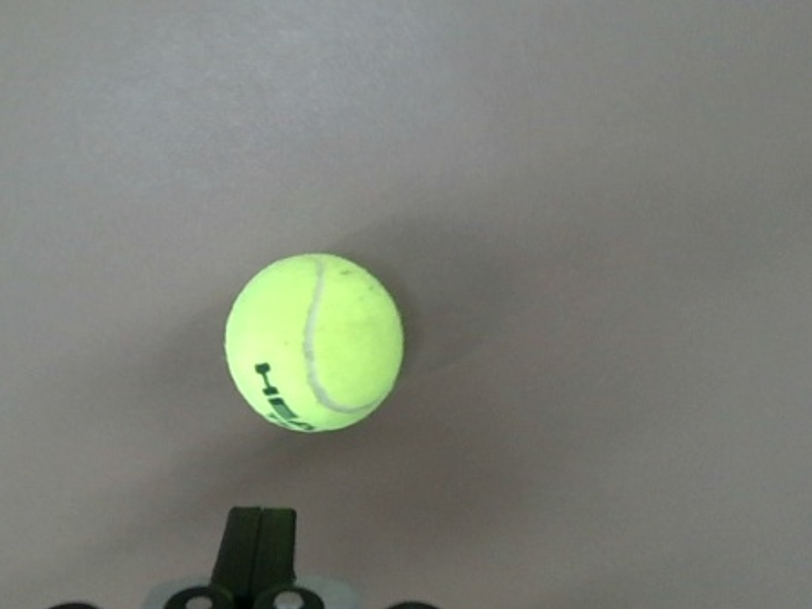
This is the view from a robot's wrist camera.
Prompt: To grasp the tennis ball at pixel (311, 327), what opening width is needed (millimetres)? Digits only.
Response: 64

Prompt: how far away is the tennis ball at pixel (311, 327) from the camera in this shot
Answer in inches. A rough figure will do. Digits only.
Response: 9

